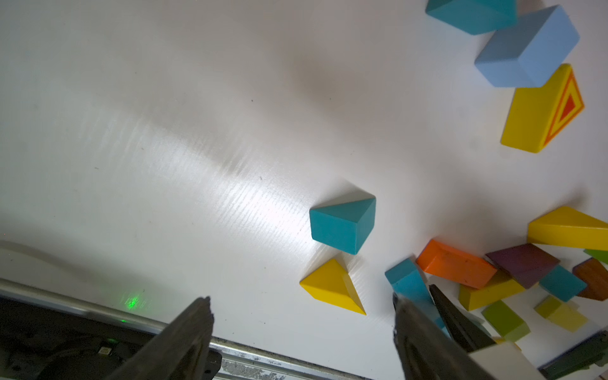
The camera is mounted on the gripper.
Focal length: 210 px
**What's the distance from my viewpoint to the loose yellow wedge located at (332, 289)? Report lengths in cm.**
17.7 centimetres

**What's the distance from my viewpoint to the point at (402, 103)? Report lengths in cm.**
15.2 centimetres

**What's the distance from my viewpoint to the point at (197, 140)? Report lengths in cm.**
13.9 centimetres

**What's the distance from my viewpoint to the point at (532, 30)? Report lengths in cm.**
12.4 centimetres

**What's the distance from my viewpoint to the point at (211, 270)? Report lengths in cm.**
18.1 centimetres

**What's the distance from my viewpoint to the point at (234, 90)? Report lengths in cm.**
13.2 centimetres

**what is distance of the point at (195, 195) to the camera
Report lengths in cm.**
15.4 centimetres

